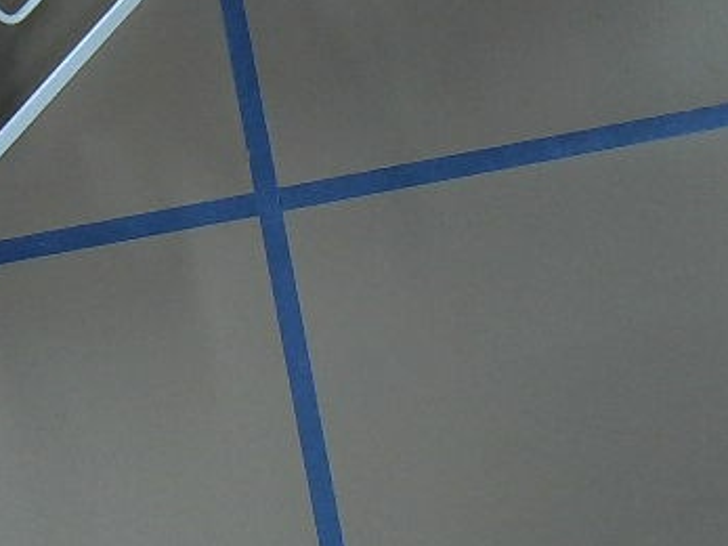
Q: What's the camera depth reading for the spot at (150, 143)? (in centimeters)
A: 40.3 centimetres.
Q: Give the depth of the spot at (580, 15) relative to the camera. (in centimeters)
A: 41.6 centimetres.
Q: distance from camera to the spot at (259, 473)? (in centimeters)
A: 38.9 centimetres.
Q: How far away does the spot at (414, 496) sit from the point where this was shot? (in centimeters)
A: 39.1 centimetres.
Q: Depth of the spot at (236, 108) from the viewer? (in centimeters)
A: 40.6 centimetres.
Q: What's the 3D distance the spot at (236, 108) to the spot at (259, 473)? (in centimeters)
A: 15.0 centimetres.
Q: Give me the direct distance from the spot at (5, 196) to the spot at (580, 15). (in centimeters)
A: 24.9 centimetres.
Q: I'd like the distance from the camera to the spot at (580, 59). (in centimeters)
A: 41.4 centimetres.
